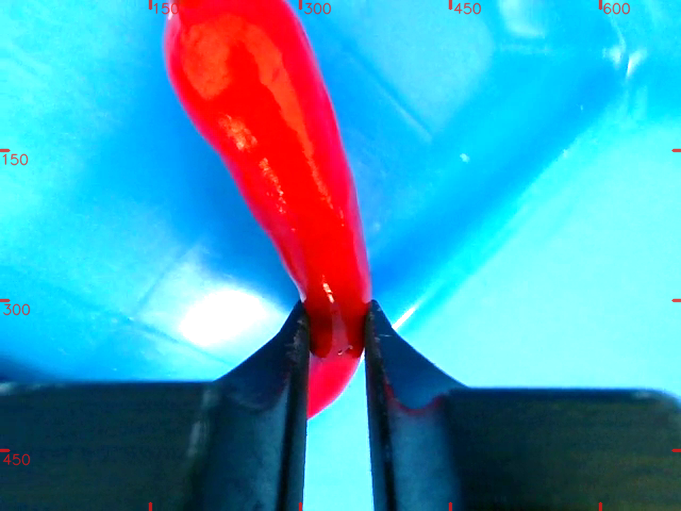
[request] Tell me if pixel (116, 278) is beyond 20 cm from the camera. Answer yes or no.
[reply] No.
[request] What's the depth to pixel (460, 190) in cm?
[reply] 14.5 cm.
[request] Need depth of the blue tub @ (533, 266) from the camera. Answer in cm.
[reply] 16.9 cm.
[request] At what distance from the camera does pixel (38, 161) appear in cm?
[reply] 10.9 cm.
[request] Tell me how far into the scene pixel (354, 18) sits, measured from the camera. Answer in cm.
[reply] 11.1 cm.
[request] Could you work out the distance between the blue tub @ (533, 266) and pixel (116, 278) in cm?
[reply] 15.4 cm.
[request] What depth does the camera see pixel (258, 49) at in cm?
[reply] 8.7 cm.
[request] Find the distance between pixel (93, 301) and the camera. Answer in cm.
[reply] 13.2 cm.
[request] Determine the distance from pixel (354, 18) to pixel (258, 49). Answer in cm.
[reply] 3.7 cm.
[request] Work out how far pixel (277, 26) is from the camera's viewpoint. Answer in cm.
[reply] 8.7 cm.
